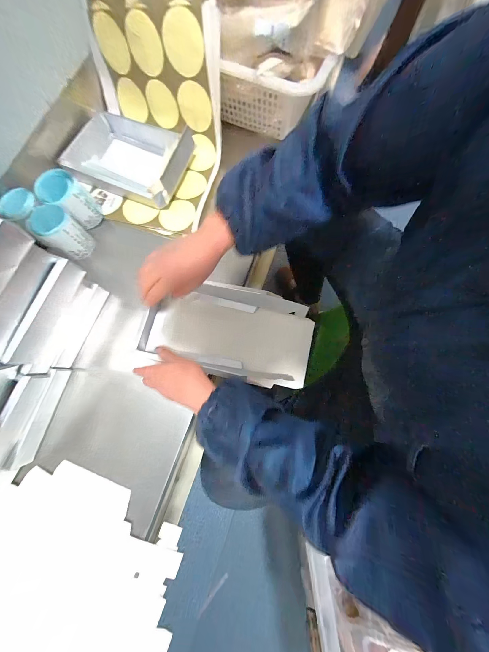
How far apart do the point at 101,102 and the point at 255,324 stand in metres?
0.658

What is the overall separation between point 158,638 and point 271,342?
0.493 meters

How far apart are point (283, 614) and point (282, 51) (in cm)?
149.0

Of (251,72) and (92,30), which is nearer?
(251,72)

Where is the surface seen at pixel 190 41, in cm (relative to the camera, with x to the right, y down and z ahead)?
(-9.4, -49.3, 39.2)

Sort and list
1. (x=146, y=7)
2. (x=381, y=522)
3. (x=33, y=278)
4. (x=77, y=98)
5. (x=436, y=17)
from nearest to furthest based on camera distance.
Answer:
(x=381, y=522), (x=33, y=278), (x=146, y=7), (x=77, y=98), (x=436, y=17)

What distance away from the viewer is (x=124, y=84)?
504 millimetres

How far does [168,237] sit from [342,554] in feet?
1.823

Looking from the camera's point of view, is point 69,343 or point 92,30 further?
point 92,30

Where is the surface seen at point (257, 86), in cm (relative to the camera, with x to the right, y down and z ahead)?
(2.5, -46.0, 43.4)

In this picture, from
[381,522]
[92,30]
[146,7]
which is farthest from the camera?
[92,30]

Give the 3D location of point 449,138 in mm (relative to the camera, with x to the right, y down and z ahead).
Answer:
(216, -198, 238)

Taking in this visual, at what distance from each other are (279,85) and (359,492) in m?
0.635

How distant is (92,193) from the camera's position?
0.517 meters

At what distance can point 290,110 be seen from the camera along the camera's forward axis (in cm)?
46.3

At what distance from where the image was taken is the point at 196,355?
17.11 inches

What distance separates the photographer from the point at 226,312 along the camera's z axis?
0.453 m

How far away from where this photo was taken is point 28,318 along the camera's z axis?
0.324m

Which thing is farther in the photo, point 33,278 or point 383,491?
point 33,278

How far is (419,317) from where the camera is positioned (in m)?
0.301

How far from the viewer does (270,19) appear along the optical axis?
35.5cm

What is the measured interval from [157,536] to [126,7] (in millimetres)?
919

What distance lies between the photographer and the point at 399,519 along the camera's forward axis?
0.673 ft
